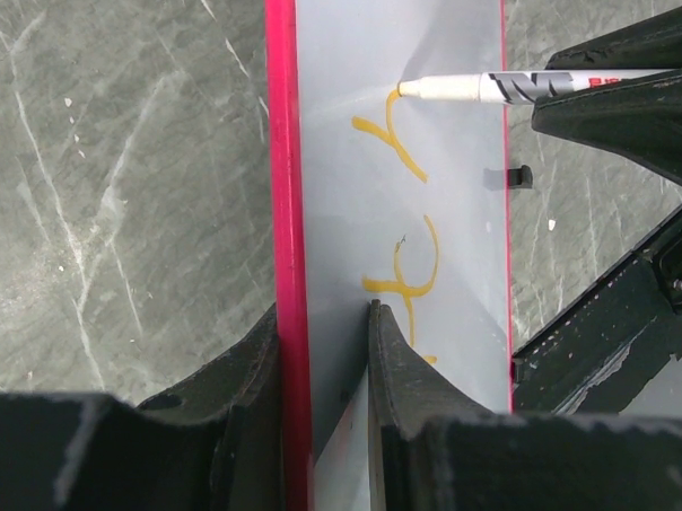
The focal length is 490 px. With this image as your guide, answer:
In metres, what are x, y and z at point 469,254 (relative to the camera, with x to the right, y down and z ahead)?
(0.063, -0.001, 0.235)

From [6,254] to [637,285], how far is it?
0.502 m

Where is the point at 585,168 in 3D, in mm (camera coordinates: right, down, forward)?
(218, -77, 426)

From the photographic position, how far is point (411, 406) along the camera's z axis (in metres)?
0.076

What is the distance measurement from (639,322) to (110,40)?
493 mm

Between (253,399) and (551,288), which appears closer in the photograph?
(253,399)

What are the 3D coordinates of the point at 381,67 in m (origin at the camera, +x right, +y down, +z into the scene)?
(0.013, -0.060, 0.154)

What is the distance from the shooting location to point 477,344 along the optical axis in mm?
243

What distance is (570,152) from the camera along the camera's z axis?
1.375 feet

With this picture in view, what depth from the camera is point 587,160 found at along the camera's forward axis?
16.80 inches

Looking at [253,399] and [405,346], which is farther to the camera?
[405,346]

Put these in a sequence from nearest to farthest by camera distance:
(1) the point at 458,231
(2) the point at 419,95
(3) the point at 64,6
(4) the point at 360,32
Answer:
(4) the point at 360,32
(2) the point at 419,95
(1) the point at 458,231
(3) the point at 64,6

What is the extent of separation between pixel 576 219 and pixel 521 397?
164 millimetres

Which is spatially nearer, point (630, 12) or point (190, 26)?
point (190, 26)

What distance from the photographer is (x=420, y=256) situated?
185mm

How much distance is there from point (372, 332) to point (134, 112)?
240 millimetres

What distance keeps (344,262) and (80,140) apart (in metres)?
0.223

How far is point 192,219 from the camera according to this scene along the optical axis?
0.307m

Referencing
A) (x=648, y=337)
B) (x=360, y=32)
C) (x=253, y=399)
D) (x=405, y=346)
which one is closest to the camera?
(x=253, y=399)

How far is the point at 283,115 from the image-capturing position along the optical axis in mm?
108

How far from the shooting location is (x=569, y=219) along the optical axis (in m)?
0.422

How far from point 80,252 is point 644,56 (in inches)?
11.22

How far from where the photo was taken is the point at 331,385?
121 millimetres
